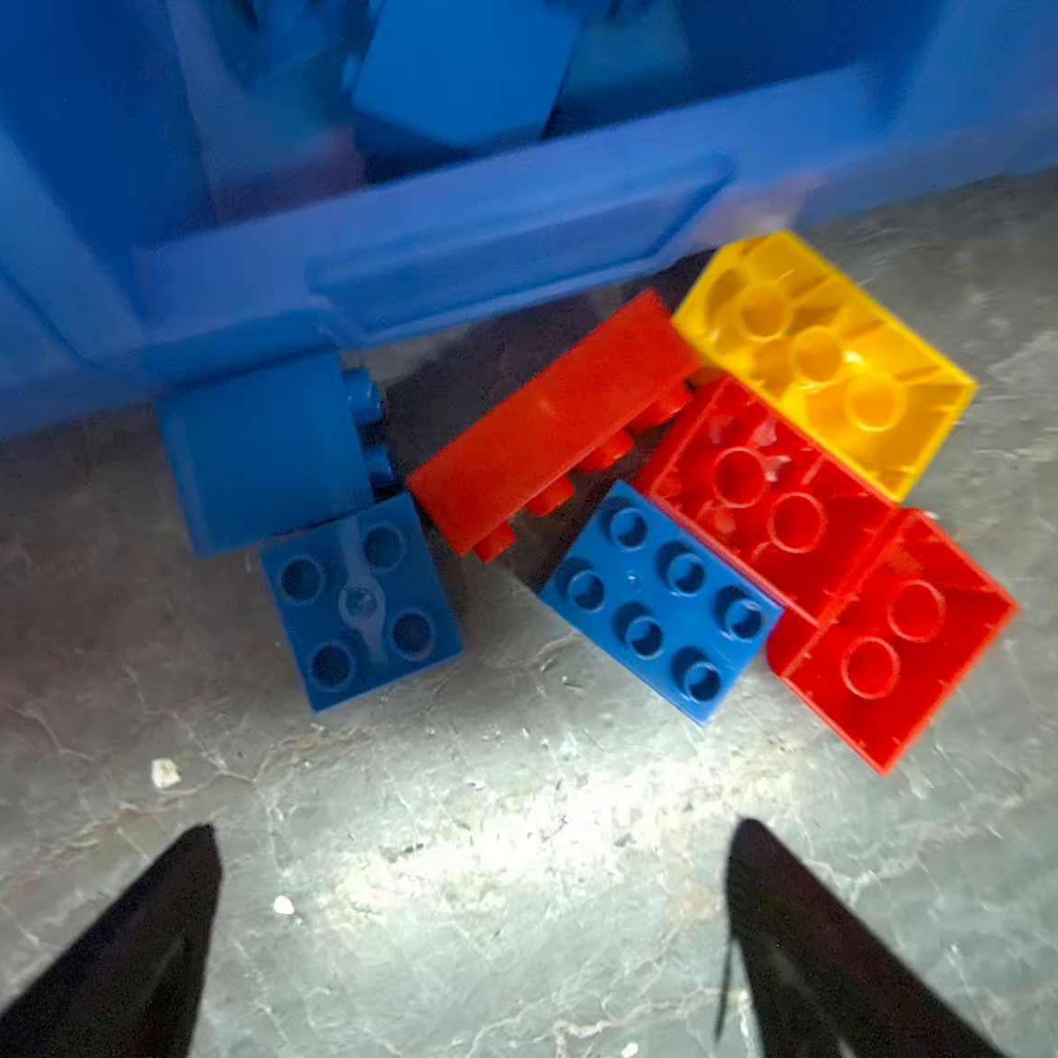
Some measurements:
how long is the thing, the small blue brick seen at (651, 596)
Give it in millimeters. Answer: 48 millimeters
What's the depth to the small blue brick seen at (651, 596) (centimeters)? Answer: 14.1 centimeters
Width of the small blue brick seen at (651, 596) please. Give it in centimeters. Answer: 3.1 centimeters
